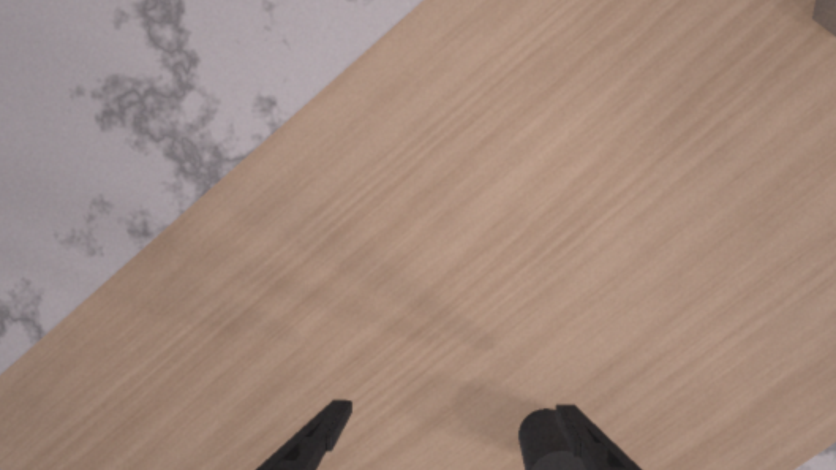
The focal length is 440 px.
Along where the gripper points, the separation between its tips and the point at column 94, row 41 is 3 cm.
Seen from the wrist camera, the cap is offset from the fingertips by 3 cm to the right.
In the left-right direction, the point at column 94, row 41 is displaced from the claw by 13 cm to the left.
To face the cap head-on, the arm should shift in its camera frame down.
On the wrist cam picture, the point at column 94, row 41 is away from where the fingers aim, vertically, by 12 cm up.
